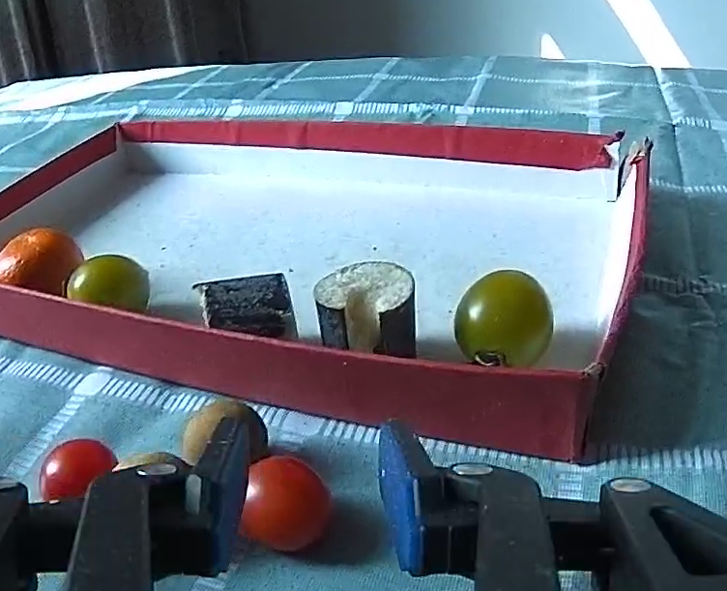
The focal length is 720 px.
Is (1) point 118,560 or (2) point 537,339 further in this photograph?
(2) point 537,339

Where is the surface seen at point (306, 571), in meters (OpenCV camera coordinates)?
(-0.015, 0.076, 0.189)

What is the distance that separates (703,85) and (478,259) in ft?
1.138

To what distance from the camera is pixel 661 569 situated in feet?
0.225

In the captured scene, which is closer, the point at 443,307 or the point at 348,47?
the point at 443,307

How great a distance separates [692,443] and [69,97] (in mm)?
666

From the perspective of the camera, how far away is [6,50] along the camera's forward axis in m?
0.937

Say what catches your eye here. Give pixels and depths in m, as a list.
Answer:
- red tray (245, 369): 0.238 m

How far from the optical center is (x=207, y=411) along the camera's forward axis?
0.221 m

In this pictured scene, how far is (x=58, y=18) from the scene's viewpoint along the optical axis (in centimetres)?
103.8

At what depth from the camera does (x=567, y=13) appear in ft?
3.471

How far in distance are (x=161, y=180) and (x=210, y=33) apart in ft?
3.449

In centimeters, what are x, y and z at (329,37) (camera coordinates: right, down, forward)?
(-6.1, -48.9, 131.3)

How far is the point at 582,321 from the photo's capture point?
274mm

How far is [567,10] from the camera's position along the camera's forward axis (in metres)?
1.053

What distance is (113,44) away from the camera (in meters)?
1.135

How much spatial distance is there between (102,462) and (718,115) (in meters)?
0.457

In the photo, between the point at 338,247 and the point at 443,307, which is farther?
the point at 338,247
